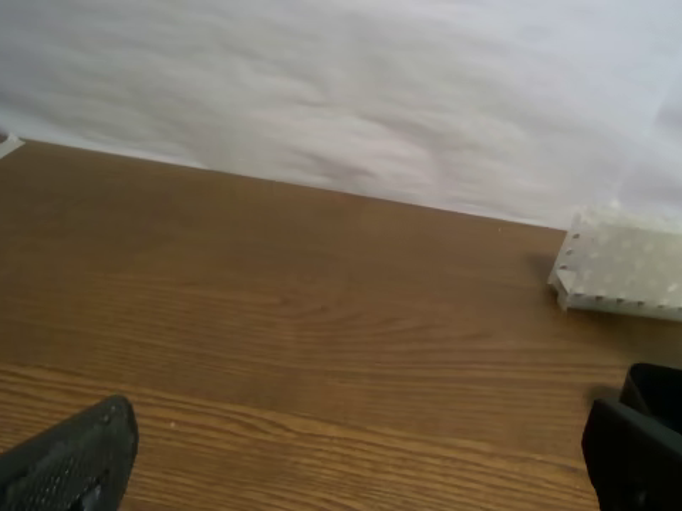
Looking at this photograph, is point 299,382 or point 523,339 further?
point 523,339

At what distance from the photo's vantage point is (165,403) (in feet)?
0.99

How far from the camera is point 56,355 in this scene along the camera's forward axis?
0.33 m

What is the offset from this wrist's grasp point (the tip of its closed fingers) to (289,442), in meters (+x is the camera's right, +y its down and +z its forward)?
(-0.036, 0.081, 0.191)

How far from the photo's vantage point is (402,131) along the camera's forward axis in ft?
1.92

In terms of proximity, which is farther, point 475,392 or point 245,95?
point 245,95

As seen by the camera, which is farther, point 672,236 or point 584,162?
point 584,162

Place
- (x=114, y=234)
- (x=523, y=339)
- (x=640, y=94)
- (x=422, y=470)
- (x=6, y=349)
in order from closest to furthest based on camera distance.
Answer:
1. (x=422, y=470)
2. (x=6, y=349)
3. (x=523, y=339)
4. (x=114, y=234)
5. (x=640, y=94)

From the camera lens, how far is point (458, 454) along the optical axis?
292mm

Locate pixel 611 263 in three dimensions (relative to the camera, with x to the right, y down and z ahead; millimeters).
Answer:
(262, 7, 432)

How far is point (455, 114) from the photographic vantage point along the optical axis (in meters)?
0.57

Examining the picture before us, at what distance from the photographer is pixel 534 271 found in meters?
0.51

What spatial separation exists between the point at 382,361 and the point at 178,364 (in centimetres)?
15.2

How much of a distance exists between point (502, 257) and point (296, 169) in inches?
11.58

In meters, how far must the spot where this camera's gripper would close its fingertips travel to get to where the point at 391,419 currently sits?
0.23

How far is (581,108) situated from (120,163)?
59.4cm

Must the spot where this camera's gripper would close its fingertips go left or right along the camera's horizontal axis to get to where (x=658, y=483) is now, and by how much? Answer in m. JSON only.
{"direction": "right", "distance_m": 0.046}

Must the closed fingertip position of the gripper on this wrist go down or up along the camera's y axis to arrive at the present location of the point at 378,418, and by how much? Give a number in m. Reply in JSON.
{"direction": "down", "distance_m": 0.074}

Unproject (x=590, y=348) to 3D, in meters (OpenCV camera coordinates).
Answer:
(0.225, 0.084, 0.403)

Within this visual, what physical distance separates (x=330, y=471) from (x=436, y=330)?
17.0 centimetres

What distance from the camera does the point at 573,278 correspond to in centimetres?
44.9

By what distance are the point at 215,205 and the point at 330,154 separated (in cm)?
16.6

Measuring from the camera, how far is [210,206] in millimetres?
549

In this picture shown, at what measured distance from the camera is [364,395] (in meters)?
0.33

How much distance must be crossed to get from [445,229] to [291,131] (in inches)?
9.30

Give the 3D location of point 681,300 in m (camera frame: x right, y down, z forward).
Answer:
(0.341, 0.045, 0.444)

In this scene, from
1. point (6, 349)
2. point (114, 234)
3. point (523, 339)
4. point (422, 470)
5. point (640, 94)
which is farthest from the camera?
point (640, 94)
